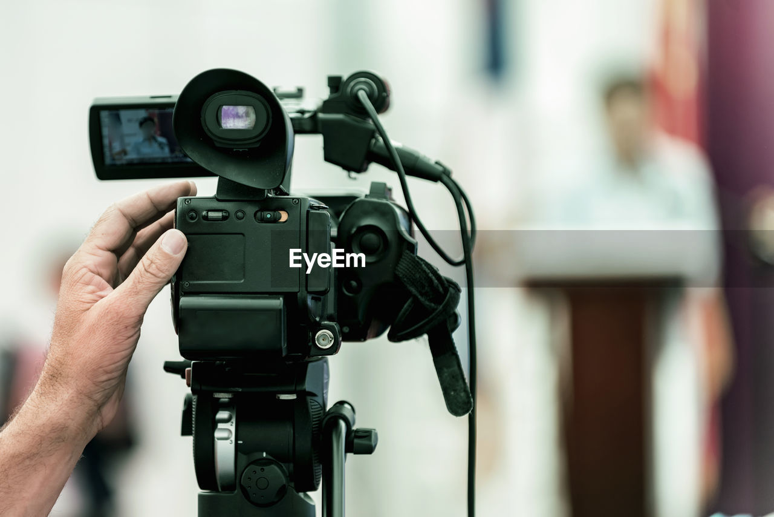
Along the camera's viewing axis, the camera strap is 74.3 centimeters out.
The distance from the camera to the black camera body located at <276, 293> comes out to 68.5 centimeters.
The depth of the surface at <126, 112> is 80.1 centimeters.
